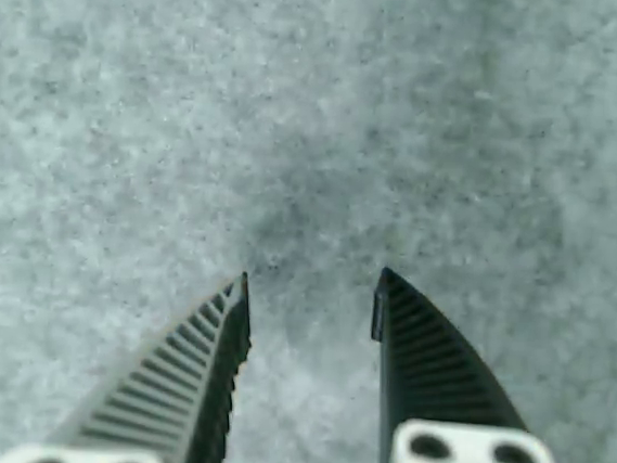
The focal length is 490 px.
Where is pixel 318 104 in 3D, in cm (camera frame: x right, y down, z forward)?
(0.3, -3.3, 13.0)

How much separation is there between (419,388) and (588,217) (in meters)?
0.086

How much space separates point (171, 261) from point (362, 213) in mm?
54

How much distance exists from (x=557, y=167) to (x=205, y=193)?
0.097 meters

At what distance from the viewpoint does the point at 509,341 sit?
0.149 metres

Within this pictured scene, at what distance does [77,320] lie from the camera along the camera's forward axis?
5.25 inches

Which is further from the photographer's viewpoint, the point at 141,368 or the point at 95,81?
the point at 95,81

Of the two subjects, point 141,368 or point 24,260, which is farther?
point 24,260

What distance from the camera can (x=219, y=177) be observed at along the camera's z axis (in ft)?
0.427

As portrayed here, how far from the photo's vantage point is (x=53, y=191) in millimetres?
126

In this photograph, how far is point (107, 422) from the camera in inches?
3.07

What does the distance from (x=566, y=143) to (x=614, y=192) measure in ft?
0.068

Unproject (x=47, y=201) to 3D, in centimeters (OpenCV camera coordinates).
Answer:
(-6.8, -0.8, 12.7)

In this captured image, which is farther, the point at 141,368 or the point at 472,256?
the point at 472,256

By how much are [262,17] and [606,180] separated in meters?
0.105

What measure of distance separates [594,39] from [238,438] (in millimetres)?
148

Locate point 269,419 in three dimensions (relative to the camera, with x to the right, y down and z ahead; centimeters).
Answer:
(-1.1, 5.5, 14.5)

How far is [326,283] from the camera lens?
0.139 metres

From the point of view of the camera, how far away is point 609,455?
6.16 inches

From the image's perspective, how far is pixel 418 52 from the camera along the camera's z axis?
0.130 m

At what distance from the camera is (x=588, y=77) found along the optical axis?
13.6cm
